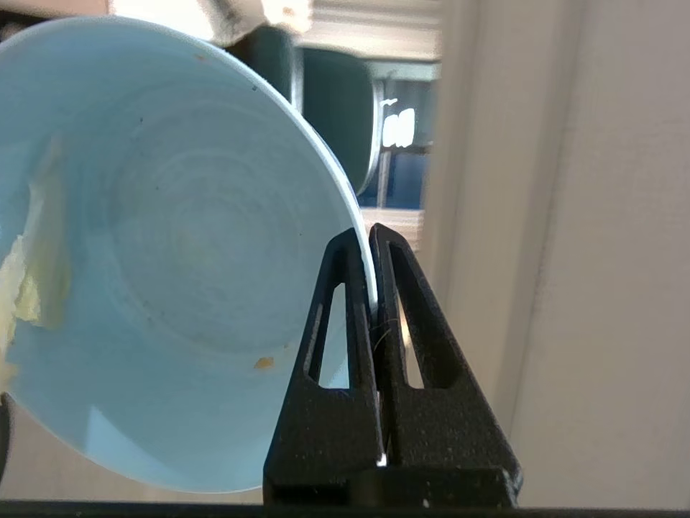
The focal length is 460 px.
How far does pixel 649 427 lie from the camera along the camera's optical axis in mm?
285

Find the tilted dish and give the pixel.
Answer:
[155,245]

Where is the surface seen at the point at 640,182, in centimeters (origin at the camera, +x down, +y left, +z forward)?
(-4.7, -18.2, 29.1)

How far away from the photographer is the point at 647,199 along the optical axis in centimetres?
28.5

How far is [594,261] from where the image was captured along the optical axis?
0.333 m

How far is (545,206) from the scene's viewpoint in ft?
1.280

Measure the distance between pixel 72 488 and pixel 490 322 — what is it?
55.1cm

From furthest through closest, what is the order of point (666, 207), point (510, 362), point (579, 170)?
point (510, 362) → point (579, 170) → point (666, 207)

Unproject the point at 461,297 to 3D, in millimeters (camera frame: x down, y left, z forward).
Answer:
(46, -136, 552)

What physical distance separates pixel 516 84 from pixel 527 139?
0.058 metres

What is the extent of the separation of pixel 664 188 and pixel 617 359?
114mm

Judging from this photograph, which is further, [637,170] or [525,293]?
[525,293]

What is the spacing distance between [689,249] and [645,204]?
0.132 feet

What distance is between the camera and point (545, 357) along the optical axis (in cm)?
38.9

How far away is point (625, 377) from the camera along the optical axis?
303 mm

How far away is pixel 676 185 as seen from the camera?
10.50 inches

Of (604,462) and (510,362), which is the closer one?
(604,462)

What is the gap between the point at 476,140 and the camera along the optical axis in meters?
0.512
